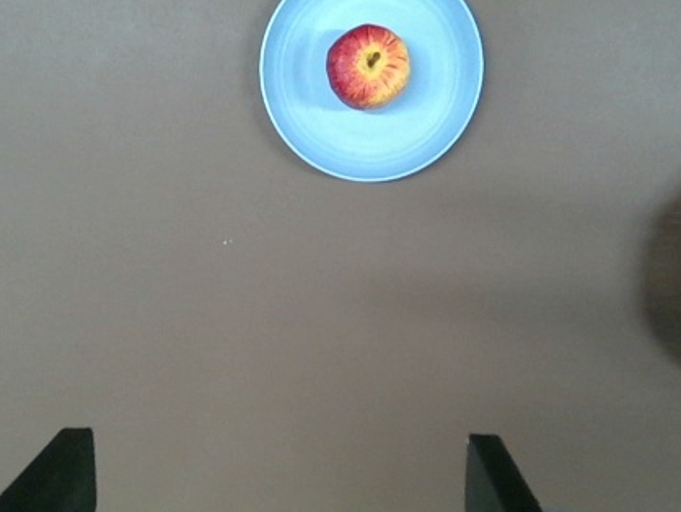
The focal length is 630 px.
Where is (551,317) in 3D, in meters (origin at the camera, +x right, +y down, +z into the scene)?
(0.212, 0.061, 0.644)

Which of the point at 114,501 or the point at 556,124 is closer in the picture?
the point at 556,124

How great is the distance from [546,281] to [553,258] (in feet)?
0.079

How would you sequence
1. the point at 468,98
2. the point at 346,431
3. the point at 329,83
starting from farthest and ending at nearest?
the point at 346,431 > the point at 468,98 > the point at 329,83

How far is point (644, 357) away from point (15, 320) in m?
0.646

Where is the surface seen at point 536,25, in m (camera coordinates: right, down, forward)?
(0.179, -0.211, 0.573)

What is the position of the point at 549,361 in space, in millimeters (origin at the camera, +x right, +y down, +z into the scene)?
(213, 107, 655)

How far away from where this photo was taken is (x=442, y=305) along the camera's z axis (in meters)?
0.639

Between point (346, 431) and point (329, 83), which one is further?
point (346, 431)

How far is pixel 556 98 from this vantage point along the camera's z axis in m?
0.590

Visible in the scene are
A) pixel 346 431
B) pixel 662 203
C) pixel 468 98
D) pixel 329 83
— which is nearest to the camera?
pixel 329 83

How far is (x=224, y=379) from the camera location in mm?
657

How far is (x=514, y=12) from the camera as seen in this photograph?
1.871ft

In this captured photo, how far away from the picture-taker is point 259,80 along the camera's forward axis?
58.4 centimetres

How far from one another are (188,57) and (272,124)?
100 millimetres

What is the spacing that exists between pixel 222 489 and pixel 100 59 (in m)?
0.462

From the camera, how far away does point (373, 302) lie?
0.637 metres

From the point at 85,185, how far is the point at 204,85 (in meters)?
0.153

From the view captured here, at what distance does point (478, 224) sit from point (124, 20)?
38.5 cm

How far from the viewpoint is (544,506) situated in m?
0.695

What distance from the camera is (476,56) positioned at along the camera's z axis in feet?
1.829

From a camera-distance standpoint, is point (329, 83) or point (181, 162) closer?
point (329, 83)

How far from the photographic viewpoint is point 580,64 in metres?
0.583
